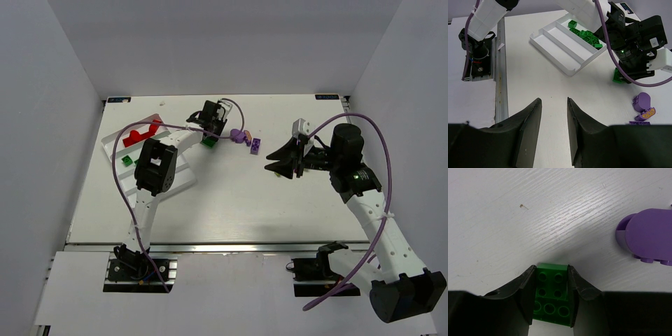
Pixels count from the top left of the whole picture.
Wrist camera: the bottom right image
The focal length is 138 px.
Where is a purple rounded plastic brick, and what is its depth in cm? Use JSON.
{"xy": [649, 236], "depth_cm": 10.6}
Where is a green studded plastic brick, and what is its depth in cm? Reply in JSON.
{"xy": [551, 288], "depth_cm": 14.0}
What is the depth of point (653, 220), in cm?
10.3
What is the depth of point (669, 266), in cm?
13.5
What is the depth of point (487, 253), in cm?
16.7
